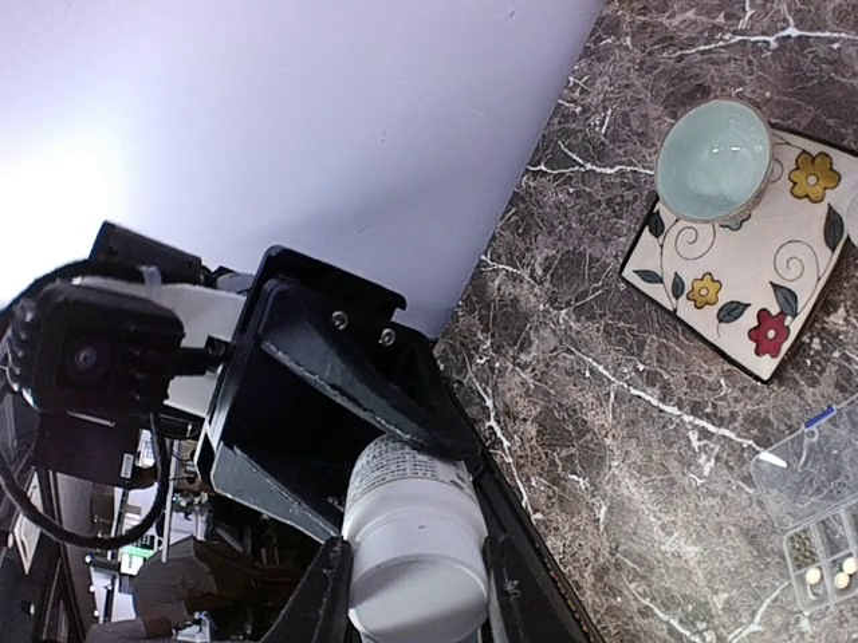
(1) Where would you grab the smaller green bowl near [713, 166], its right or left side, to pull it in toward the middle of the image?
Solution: left
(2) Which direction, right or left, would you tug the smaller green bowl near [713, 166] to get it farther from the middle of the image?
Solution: right
